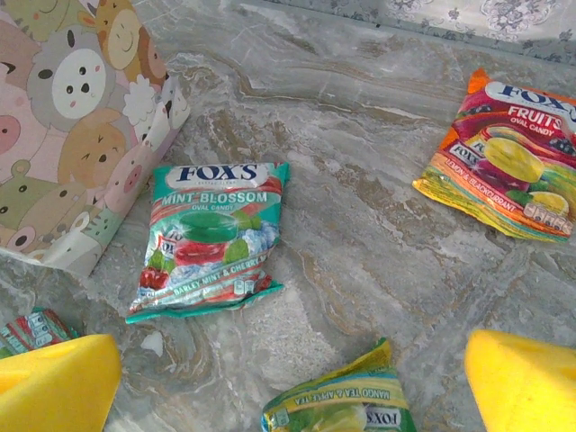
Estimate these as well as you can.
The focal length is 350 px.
In a NumPy image array indexed as img[row, col] with row 0 at the top, is the row index of the teal packet at pixel <214, 229> smaller than that of the yellow-green snack at pixel <358, 398>?
A: no
B: yes
B
If the photo were read like a map with north at the top, which of the teal packet at pixel <214, 229> or the yellow-green snack at pixel <358, 398> would be further north?
A: the teal packet
B: the yellow-green snack
A
If the arm picks up the teal packet at pixel <214, 229> and sets it down on the yellow-green snack at pixel <358, 398>, is its sideways motion in the image leftward?
A: no
B: yes
A
If a detector's box for the yellow-green snack at pixel <358, 398> landed squarely on the teal packet at pixel <214, 229>, is the box displaced to the right or left of where it belongs?
A: right
B: left
B
